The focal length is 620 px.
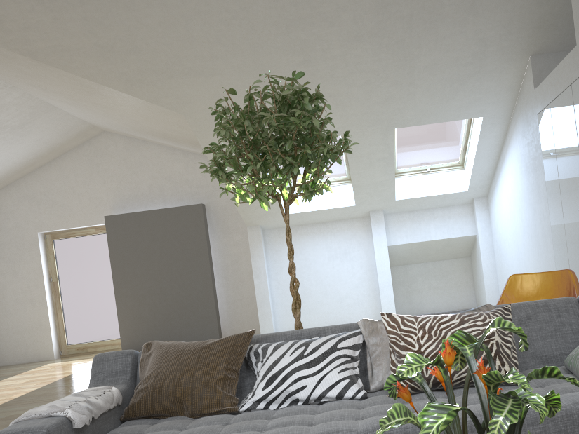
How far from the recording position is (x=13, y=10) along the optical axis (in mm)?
5566

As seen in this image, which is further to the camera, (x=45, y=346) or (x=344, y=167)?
(x=45, y=346)

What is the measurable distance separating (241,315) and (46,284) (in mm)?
3349

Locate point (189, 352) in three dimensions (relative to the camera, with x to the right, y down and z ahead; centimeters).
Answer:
(-44, 60, 277)

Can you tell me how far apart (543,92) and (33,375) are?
7420 mm

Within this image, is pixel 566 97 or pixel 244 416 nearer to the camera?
pixel 244 416

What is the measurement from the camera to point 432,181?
8.94 meters

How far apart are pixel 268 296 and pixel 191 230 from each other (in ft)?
6.05

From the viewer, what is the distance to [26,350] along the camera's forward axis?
1087 centimetres

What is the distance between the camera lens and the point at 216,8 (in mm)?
5606

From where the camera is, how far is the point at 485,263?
29.5ft

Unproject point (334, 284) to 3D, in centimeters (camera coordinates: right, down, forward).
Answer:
(68, 102, 942)

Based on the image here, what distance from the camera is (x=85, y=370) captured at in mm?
8524

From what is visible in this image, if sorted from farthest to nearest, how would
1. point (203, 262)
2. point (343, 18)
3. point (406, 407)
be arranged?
point (203, 262)
point (343, 18)
point (406, 407)

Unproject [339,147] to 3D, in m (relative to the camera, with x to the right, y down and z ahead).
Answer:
(0.28, -0.39, 3.54)

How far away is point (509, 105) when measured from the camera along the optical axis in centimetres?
704

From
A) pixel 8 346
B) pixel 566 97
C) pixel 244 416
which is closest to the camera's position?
pixel 244 416

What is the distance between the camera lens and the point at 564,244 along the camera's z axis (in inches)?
226

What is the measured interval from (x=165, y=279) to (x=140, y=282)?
1.37 feet

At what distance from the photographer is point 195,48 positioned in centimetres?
604

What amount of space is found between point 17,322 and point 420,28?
844 centimetres

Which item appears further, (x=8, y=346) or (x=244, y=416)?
(x=8, y=346)

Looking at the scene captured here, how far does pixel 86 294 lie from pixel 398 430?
9.80 meters
